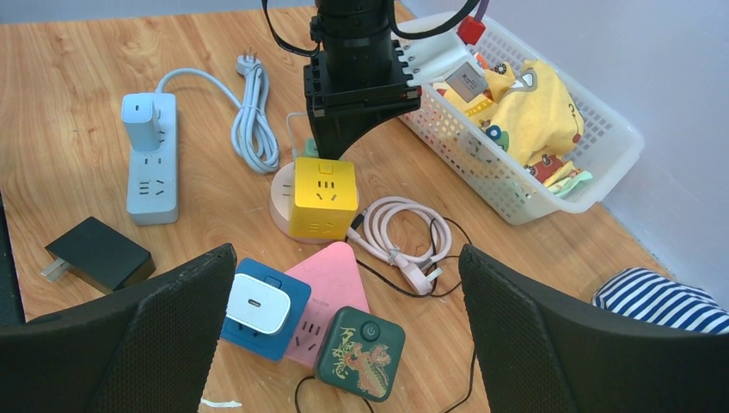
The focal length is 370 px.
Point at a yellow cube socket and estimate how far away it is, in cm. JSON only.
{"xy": [325, 202], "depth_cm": 34.2}
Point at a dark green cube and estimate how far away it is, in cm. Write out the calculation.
Position in the image: (358, 360)
Opposite edges: (348, 390), (376, 317)
Size in pixels = √((376 − 348)² + (390 − 317)²) = 78 px
True size ≈ 5.5 cm
Distance = focal length × true size / size in pixels = 370 × 5.5 / 78 = 26.1 cm
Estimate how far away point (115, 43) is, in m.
0.51
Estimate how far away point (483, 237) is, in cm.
48.4
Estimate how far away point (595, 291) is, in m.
0.46
